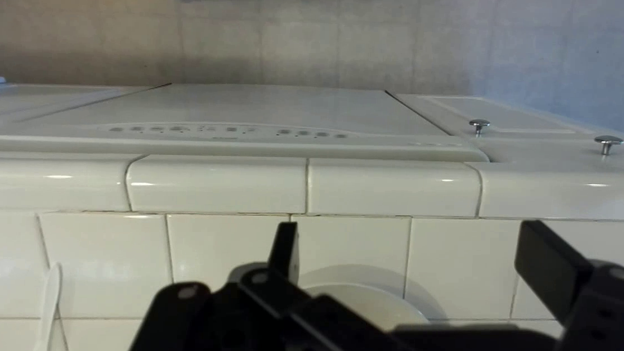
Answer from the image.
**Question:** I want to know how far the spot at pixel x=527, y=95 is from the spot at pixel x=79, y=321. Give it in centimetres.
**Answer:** Around 133.8 cm.

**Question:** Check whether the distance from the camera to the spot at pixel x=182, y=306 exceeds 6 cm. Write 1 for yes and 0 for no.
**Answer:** 1

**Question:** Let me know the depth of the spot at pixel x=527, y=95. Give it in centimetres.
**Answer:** About 129.3 cm.

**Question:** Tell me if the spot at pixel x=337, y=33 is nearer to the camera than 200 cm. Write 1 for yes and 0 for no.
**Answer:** 1

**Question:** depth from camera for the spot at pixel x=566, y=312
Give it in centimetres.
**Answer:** About 12.5 cm.

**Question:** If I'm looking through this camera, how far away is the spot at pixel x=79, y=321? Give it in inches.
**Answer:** 16.1 in from the camera.

